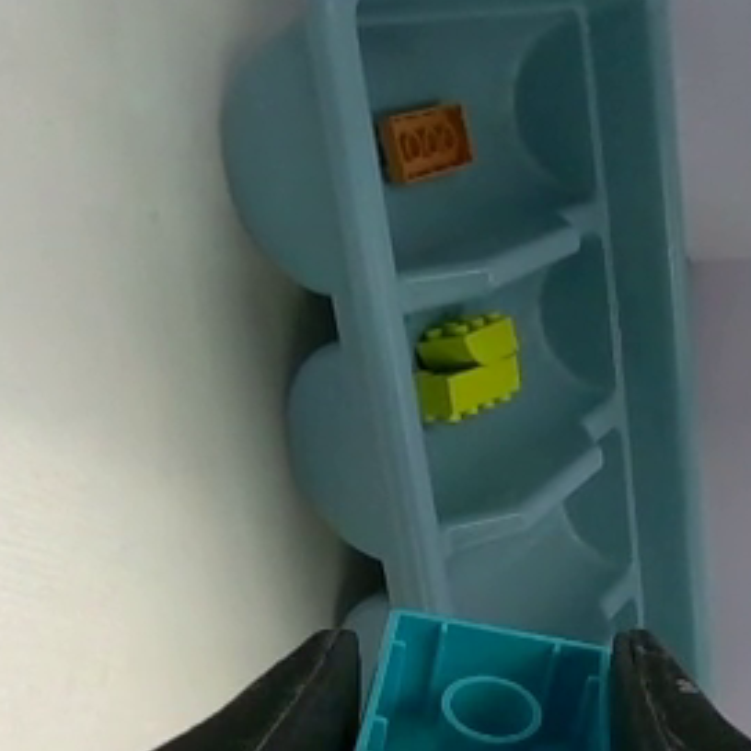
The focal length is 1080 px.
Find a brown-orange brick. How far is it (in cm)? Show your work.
Position in the image: (426, 139)
Edges: (419, 110), (432, 177)
Apparent size = sqrt((432 - 419)^2 + (177 - 110)^2) = 68 px
Actual size ≈ 3.3 cm
Depth = focal length * actual size / apparent size = 1080 * 3.3 / 68 = 52.4 cm
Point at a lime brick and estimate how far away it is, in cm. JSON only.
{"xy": [467, 390], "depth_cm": 55.3}
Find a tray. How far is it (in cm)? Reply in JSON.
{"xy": [655, 266], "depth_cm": 62.9}
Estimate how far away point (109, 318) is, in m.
0.403
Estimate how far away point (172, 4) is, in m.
0.413
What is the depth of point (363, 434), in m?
0.447
